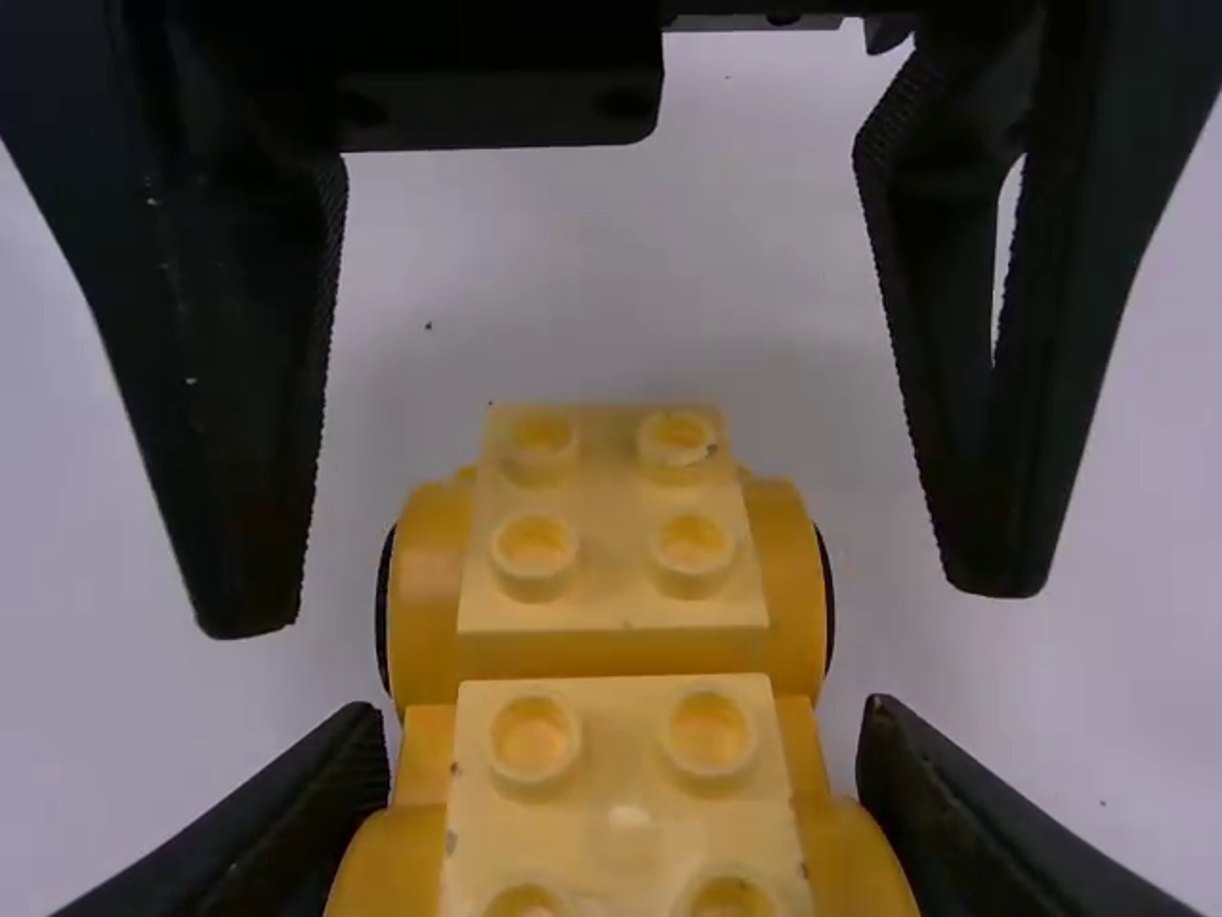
Q1. Give me the width of the pale yellow block @ (613, 621), please.
A1. Around 3.2 cm, I'd say.

Q2. In this picture, how far from the camera is the pale yellow block @ (613, 621)?
A2. The depth is 7.9 cm.

